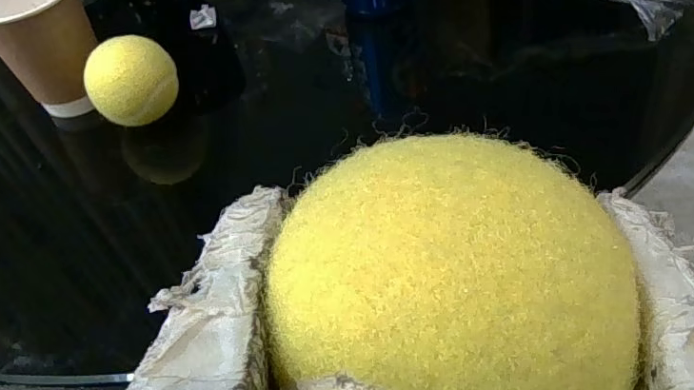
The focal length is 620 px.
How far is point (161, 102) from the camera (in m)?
0.458
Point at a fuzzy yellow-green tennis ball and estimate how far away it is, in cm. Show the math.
Location: (129, 66)
Edges: (84, 80), (177, 80)
Size in the image = 177 - 84 = 93 px
True size ~ 6.5 cm
Depth = focal length * true size / size in the image = 620 * 6.5 / 93 = 43.3 cm
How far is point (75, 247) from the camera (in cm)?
40.8
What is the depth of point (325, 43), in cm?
52.2
